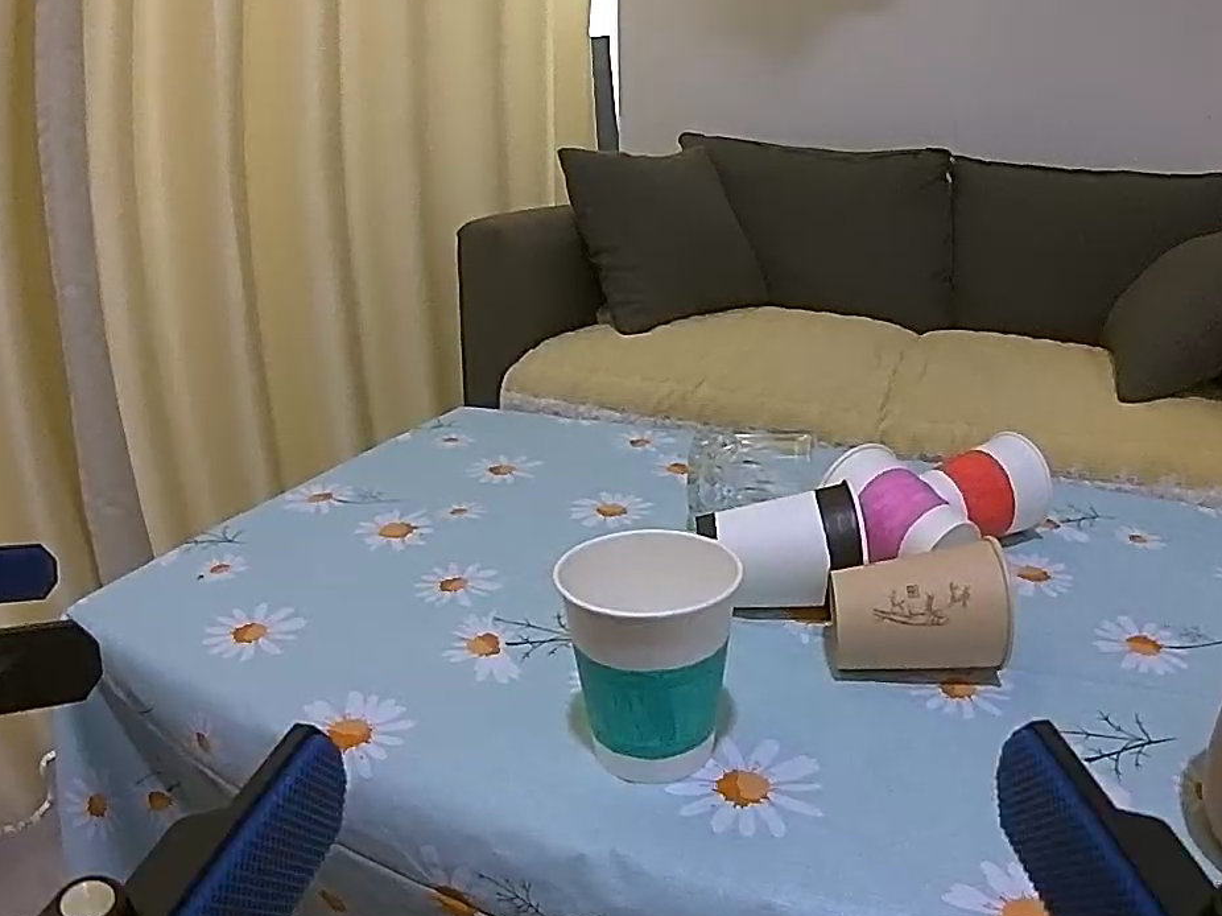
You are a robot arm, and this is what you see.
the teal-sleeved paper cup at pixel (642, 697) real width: 6.1 centimeters
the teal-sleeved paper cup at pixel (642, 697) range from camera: 31.0 centimeters
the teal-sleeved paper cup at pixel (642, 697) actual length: 10.7 centimeters
